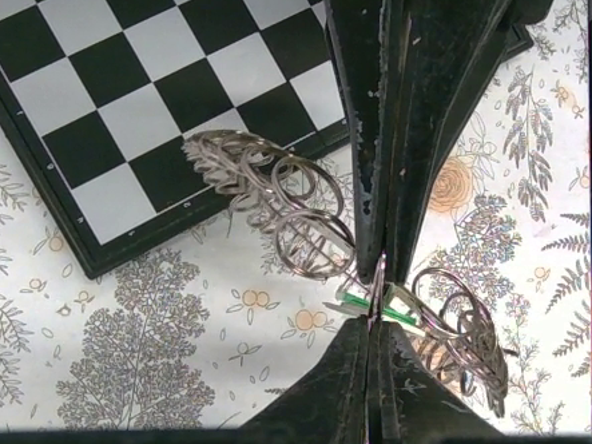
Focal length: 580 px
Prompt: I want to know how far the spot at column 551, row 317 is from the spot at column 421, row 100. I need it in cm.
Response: 30.3

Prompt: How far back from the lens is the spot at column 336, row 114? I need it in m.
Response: 0.365

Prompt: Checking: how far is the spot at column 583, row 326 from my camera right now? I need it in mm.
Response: 365

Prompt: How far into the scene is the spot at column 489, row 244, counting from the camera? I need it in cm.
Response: 37.3

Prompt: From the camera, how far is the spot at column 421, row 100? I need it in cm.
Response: 11.7

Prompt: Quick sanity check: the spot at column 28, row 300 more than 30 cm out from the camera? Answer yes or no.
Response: Yes.

